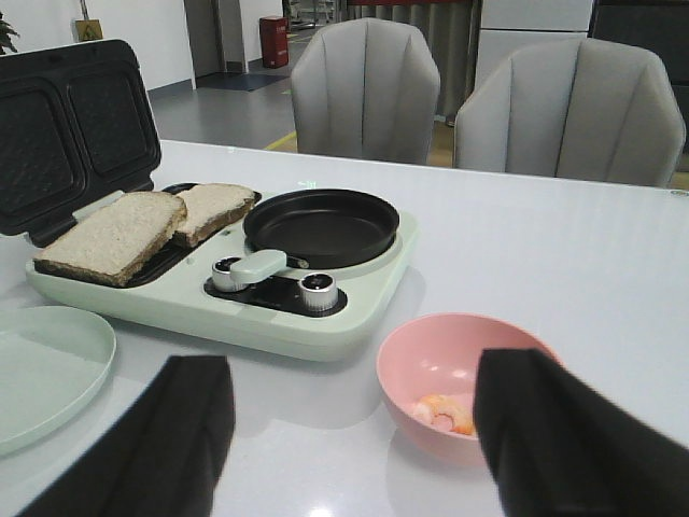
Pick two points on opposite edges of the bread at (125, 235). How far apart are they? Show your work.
True size ≈ 13.3 cm
Endpoints: (69, 277), (176, 197)
Size in the image = √((176 − 69)² + (277 − 197)²) = 134 px
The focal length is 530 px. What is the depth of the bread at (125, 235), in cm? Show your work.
Distance = focal length × true size / size in the image = 530 × 13.3 / 134 = 52.6 cm
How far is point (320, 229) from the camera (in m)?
0.586
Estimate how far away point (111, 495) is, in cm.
6.7
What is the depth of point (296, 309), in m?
0.439
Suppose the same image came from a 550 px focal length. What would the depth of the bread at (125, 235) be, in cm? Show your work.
Distance = focal length × true size / size in the image = 550 × 13.3 / 134 = 54.6 cm
